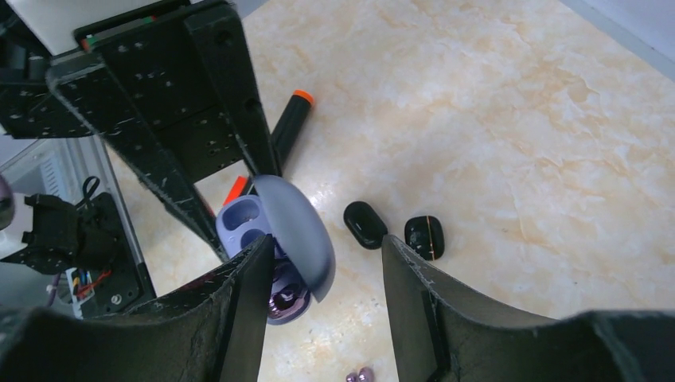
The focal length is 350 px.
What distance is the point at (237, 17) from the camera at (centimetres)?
14.4
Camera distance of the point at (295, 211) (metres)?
0.146
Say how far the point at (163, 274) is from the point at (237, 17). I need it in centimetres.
45.7
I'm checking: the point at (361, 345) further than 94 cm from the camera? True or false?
false
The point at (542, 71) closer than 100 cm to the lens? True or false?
true
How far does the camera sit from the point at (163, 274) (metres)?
0.500
